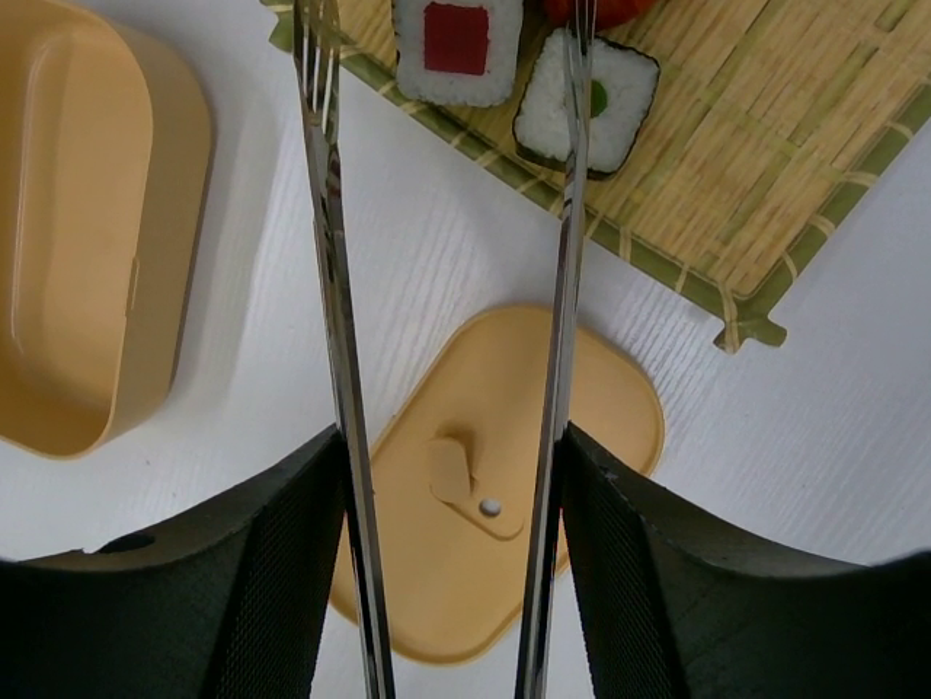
Is the sushi roll at (457,44) inside 30 cm of the manipulator's finger tips? Answer in JSON.
Answer:
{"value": true}
